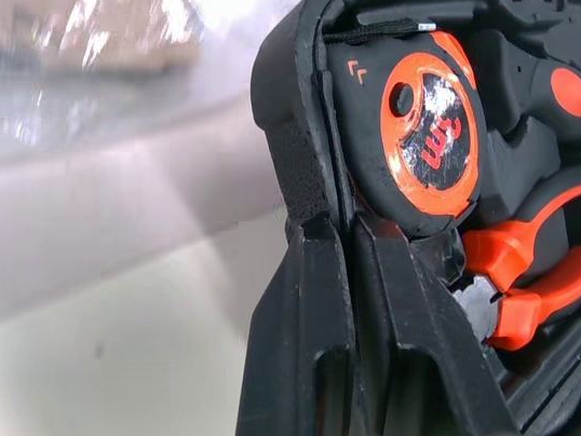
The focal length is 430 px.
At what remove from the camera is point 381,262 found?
73mm

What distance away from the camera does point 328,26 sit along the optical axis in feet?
0.33

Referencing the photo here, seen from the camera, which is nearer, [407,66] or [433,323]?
[433,323]

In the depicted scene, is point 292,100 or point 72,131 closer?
point 292,100

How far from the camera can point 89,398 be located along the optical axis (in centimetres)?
13.5

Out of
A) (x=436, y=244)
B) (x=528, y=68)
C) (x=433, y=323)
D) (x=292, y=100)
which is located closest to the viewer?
(x=433, y=323)

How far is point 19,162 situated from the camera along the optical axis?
7.11 inches

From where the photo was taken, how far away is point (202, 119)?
22.2cm

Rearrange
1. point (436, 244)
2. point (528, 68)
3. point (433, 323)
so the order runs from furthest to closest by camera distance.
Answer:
point (528, 68), point (436, 244), point (433, 323)

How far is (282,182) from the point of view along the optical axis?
10.7cm

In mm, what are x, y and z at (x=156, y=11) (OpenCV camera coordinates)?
(-61, -95, 193)

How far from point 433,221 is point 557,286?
0.240 ft

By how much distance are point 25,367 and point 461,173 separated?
0.15 meters

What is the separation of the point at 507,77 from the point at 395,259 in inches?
3.94

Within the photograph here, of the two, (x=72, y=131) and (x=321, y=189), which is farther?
(x=72, y=131)

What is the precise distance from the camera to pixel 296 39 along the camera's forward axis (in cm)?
9.1

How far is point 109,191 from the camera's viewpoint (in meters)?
0.18

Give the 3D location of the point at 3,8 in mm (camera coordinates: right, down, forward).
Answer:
(-113, -83, 169)

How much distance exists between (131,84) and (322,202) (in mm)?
149

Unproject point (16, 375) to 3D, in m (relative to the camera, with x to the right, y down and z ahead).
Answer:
(-0.084, 0.048, 0.135)

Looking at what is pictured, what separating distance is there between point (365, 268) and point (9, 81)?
0.585 feet

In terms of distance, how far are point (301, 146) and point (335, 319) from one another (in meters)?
0.05

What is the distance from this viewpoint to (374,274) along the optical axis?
0.233ft
